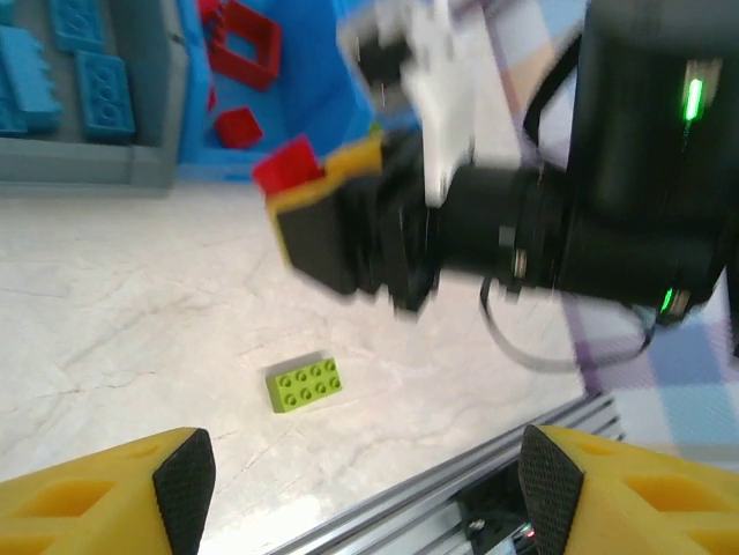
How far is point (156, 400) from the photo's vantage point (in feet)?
1.119

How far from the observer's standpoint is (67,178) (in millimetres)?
297

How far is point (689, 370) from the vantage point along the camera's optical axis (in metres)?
0.676

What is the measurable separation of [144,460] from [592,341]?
835mm

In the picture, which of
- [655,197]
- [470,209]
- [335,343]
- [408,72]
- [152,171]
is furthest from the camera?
[335,343]

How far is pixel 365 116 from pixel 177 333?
24.3cm

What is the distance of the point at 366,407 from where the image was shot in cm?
45.5

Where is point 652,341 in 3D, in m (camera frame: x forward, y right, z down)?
(0.711, 0.459, 0.099)

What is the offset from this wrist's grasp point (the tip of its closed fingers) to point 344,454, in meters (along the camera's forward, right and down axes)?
(0.335, -0.018, 0.131)

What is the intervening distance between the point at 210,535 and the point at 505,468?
0.351 metres

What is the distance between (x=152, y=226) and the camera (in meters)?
0.371

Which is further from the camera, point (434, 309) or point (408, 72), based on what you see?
point (434, 309)

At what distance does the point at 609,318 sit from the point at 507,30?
0.564 metres

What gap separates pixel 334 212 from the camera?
0.195 metres

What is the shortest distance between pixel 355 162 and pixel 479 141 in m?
0.517

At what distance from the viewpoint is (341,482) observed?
0.419 meters

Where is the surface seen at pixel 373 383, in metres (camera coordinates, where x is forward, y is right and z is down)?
(0.468, 0.011, 0.107)

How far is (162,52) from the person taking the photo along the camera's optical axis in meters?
0.306

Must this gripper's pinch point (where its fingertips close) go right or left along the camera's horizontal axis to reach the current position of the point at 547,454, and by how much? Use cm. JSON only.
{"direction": "right", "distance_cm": 3.2}

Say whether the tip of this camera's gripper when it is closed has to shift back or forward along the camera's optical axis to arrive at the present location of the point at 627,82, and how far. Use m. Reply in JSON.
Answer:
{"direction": "forward", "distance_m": 0.023}

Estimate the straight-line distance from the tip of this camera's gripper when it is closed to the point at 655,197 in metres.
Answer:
0.114

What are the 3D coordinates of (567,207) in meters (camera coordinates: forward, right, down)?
(0.174, 0.079, -0.028)

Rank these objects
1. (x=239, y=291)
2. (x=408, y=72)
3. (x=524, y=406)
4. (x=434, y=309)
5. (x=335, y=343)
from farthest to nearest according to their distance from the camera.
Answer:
1. (x=524, y=406)
2. (x=434, y=309)
3. (x=335, y=343)
4. (x=239, y=291)
5. (x=408, y=72)

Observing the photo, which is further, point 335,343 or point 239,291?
point 335,343

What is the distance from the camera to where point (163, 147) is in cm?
31.9

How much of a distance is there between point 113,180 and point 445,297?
385 millimetres

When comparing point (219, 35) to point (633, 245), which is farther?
point (219, 35)
